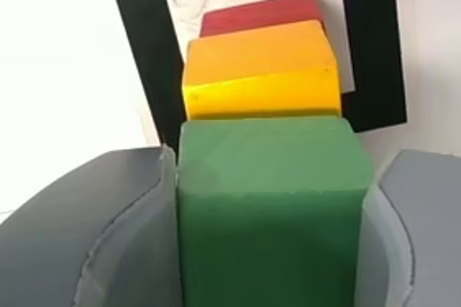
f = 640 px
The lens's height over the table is 24cm.
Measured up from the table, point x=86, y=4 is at 0cm.
